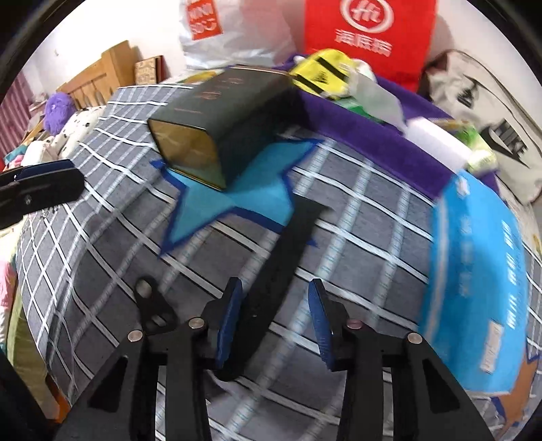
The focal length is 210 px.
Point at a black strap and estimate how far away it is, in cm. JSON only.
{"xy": [288, 258], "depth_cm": 13.3}
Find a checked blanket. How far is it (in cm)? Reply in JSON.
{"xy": [111, 258], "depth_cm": 12.7}
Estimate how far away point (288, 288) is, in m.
0.123
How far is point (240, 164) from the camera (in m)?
0.157
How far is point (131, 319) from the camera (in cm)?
10.7
